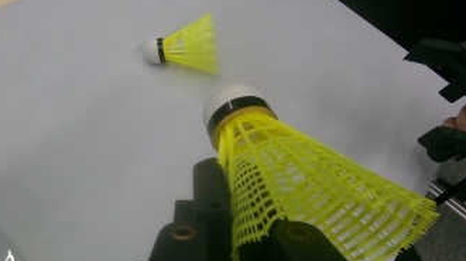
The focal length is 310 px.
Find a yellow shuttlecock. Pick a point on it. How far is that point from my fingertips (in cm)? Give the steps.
Where the fingertips would meet: pixel (221, 182), depth: about 11.2 cm
Yellow shuttlecock: pixel (185, 48), depth: about 32.8 cm
Forward = object depth - fingertip depth = 32.8 - 11.2 = 21.6 cm
Right of the fingertips: about -1.8 cm
Down from the fingertips: about -13.1 cm
Straight-line distance = sqrt(forward^2 + right^2 + down^2) = sqrt(21.6^2 + (-1.8)^2 + (-13.1)^2) = 25.3 cm
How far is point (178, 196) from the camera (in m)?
0.29
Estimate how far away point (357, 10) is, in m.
0.50
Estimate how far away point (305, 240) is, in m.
0.07
